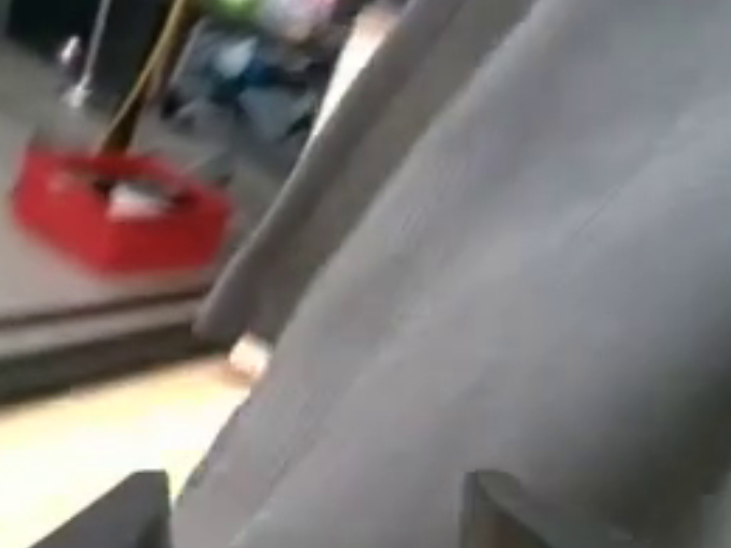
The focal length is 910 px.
Does the camera see point (164, 521) from a shorter distance than point (77, 369)? Return JSON.
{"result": true}
What distance is point (591, 532) from the camera at in centimeters? Return JSON.
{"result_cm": 8.8}
Depth of point (184, 422) from the viewer in centimeters? Return JSON.
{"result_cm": 42.4}
Is it the case that point (141, 526) lies farther from the camera than point (147, 400)? Return JSON.
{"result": false}
Find the distance between point (201, 406) and the camera. [centimeters] Return JSON.
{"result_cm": 44.7}
